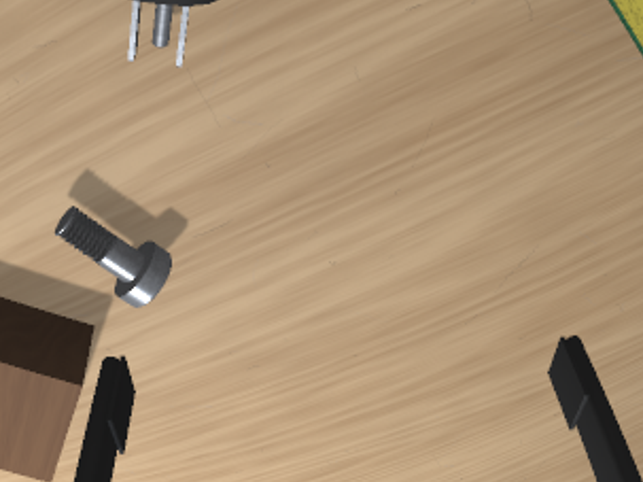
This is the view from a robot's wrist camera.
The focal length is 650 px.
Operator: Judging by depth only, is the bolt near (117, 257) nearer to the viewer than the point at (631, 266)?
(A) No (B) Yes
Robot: B
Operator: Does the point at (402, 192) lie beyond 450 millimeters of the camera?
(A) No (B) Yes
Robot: A
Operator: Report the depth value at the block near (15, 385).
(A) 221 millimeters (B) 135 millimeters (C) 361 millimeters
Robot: A
